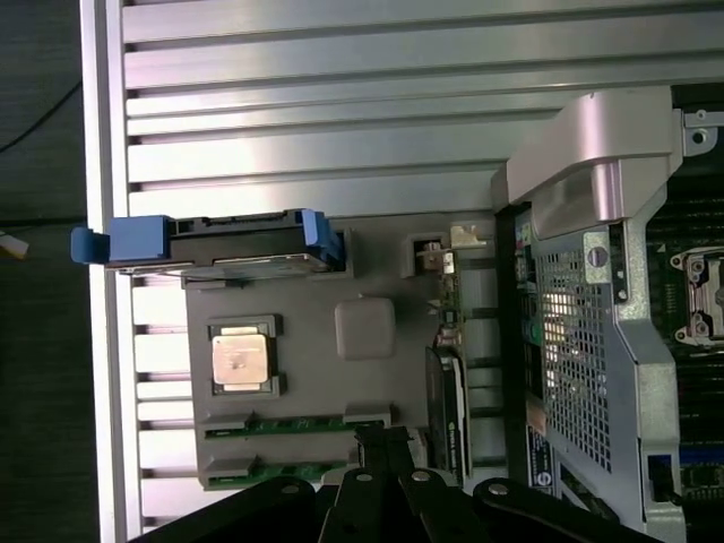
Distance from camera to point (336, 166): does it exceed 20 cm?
yes
